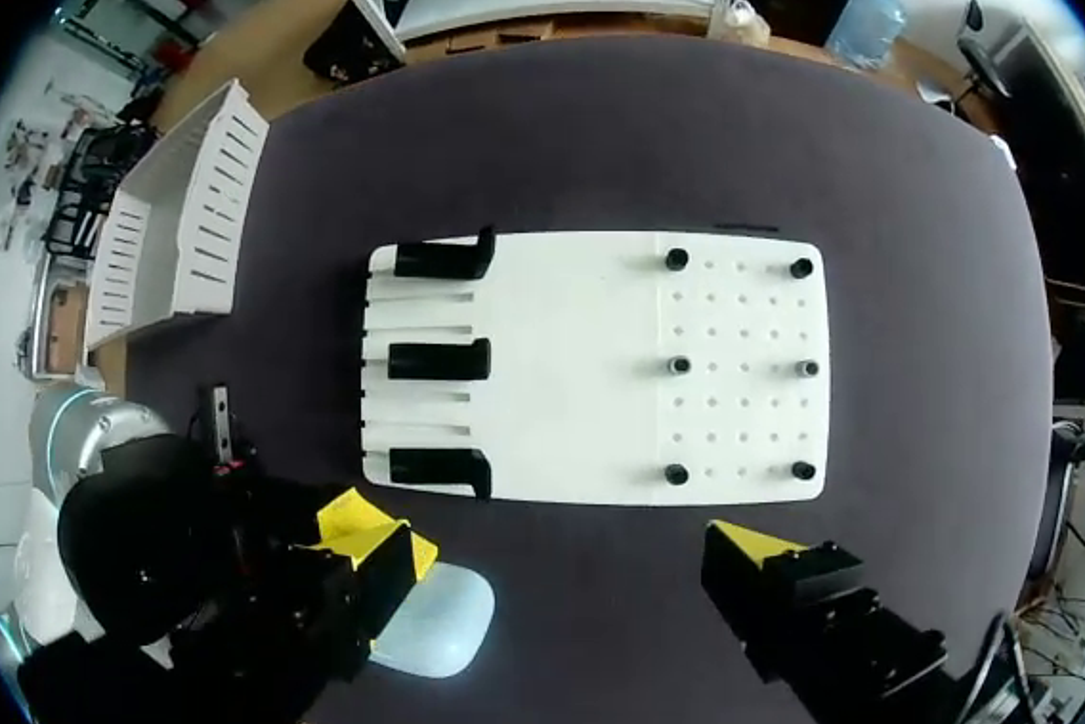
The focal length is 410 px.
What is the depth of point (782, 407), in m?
0.216
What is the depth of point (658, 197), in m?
0.230
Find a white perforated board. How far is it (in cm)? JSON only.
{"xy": [579, 419], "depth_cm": 22.8}
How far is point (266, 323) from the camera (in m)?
0.262
